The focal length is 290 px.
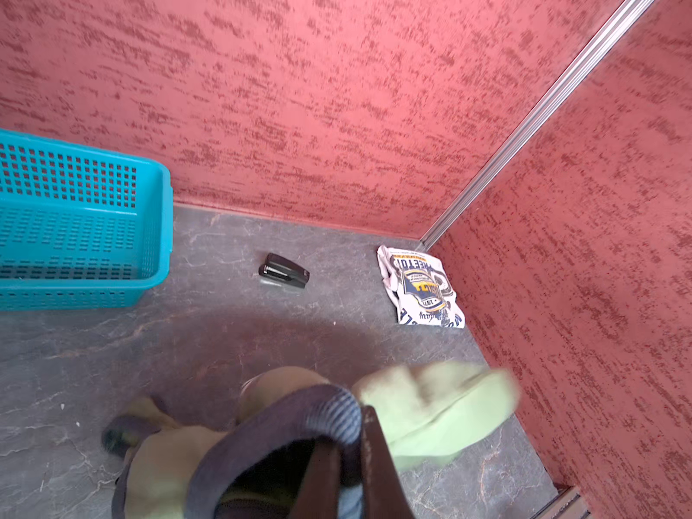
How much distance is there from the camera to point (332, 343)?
0.609 m

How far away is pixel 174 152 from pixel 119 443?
46.7 centimetres

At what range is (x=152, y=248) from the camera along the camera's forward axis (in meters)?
0.474

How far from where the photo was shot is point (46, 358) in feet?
1.270

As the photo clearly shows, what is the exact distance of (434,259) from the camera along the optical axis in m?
0.933

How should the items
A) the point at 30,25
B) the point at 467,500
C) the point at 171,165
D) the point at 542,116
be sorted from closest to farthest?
the point at 30,25 → the point at 467,500 → the point at 171,165 → the point at 542,116

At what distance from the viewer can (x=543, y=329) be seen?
74.9 centimetres

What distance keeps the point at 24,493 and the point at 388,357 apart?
21.84 inches

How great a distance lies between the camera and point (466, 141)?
31.31 inches

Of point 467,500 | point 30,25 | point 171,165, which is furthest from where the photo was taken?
point 171,165

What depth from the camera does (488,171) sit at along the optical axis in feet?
2.913

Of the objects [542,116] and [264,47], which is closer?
[264,47]

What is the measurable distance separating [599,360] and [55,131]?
1150 mm

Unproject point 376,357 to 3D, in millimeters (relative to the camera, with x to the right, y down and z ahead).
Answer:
(67, 202, 640)

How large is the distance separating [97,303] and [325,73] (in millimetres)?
522

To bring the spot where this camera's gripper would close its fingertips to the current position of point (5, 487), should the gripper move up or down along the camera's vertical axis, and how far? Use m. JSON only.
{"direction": "down", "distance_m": 0.173}

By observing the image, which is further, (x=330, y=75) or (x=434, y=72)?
(x=434, y=72)

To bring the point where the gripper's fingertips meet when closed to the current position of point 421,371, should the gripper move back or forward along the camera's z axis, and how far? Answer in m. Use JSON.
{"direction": "forward", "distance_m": 0.079}

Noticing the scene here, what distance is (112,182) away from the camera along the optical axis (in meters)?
0.524

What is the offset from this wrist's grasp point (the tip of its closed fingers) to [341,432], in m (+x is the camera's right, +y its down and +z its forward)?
(-0.002, -0.006, -0.015)

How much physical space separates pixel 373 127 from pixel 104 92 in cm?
49.6

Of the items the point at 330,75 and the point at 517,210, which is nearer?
the point at 330,75

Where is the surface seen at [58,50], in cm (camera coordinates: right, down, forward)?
(-41.5, -28.2, 42.4)

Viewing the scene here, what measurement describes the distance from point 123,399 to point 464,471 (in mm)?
600

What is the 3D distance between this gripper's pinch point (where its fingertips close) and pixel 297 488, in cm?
3.2

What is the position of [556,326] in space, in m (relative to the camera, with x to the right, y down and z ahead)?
(0.531, 0.158, 0.725)

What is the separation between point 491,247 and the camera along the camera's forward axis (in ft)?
2.892
